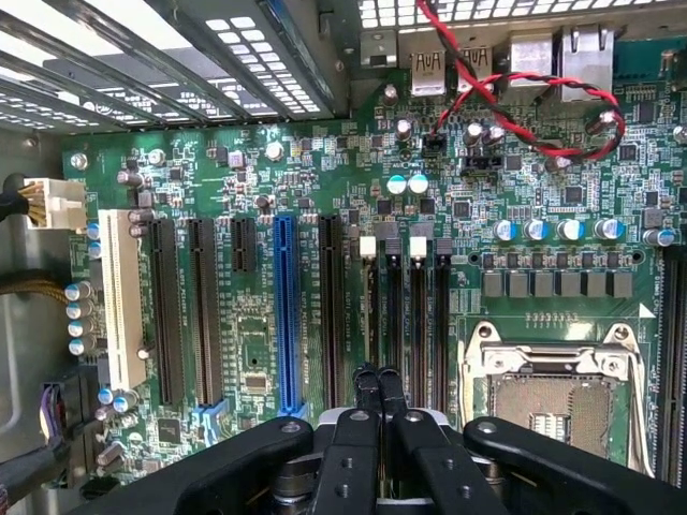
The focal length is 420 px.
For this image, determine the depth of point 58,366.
21.1cm.
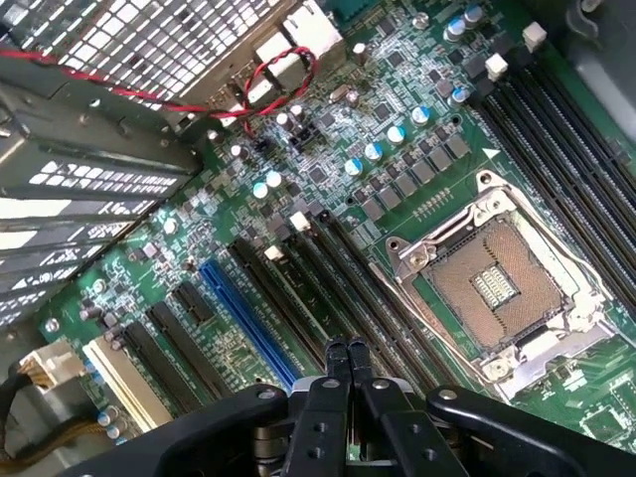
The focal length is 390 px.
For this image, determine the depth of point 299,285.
20.8cm.
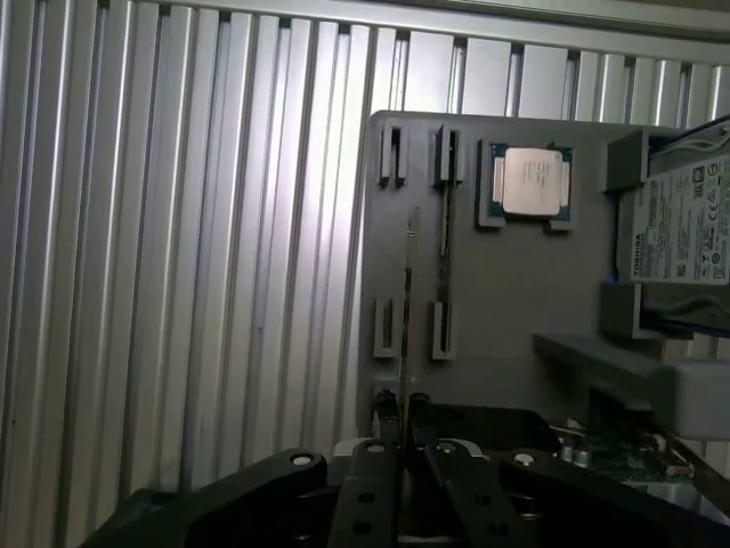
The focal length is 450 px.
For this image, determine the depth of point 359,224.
30.3cm.
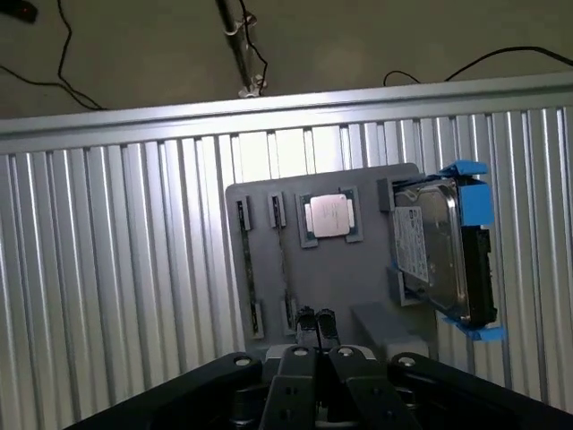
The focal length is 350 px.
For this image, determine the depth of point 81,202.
37.7cm.
